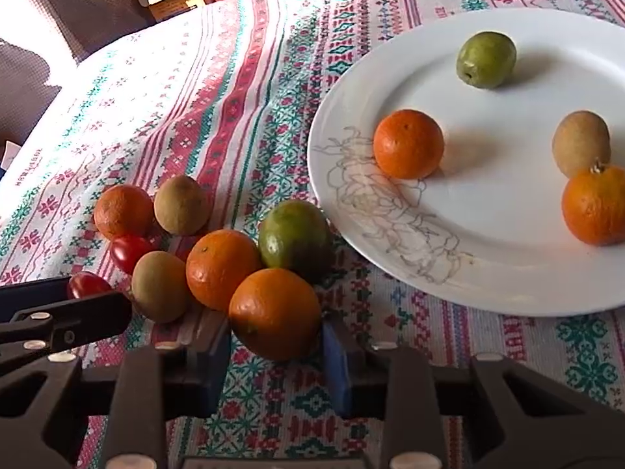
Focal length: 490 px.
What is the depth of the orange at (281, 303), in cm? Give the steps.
True span: about 2.7 cm
Opposite edges: (256, 354), (296, 274)
Span in the image = sqrt((296 - 256)^2 + (354 - 274)^2) = 89 px
Depth = focal length * true span / span in the image = 490 * 2.7 / 89 = 14.9 cm
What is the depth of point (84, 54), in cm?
55.6
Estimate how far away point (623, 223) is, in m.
0.131
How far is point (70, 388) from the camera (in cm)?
7.8
